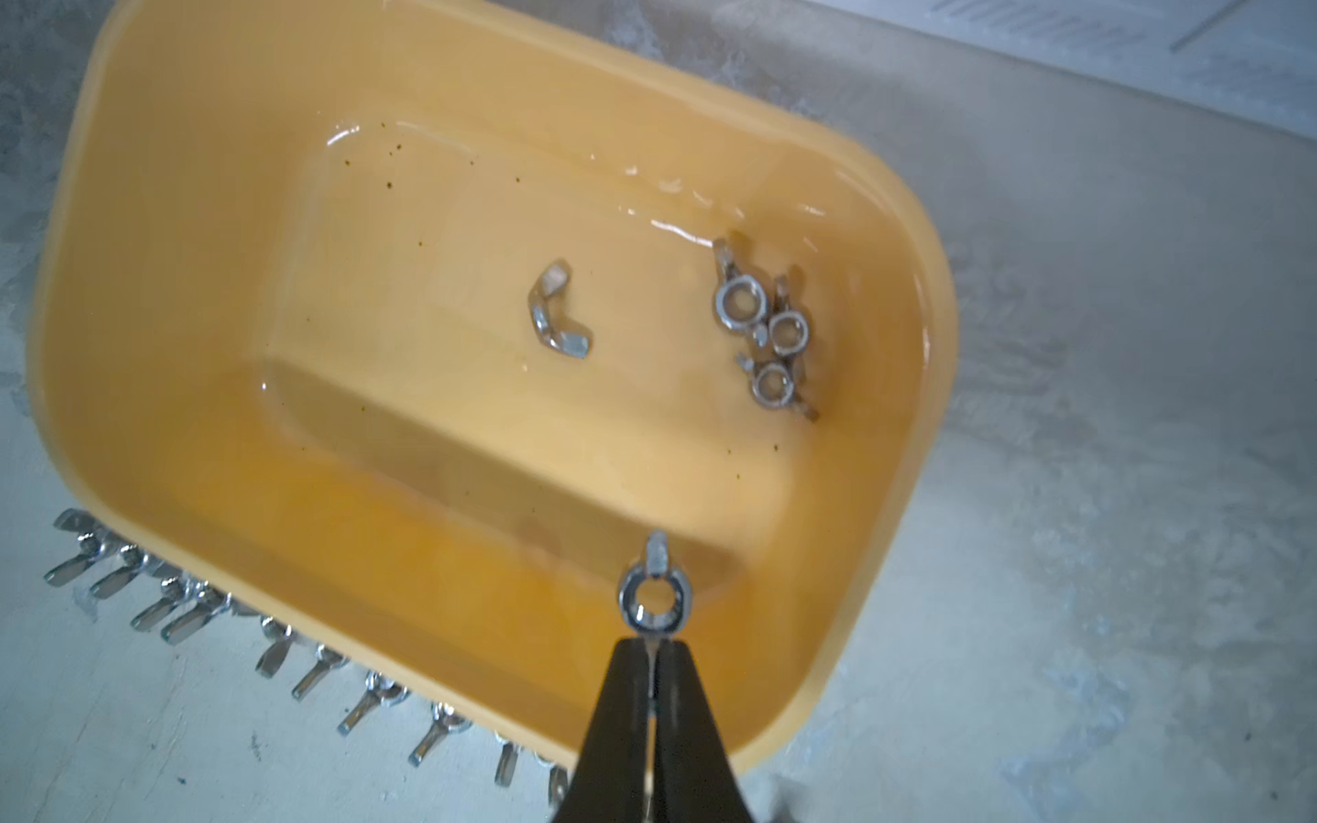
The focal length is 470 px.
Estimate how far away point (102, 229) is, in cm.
14.1
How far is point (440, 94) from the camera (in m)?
0.16
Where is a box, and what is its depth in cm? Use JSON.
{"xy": [143, 321], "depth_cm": 15.5}
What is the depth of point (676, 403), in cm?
18.0
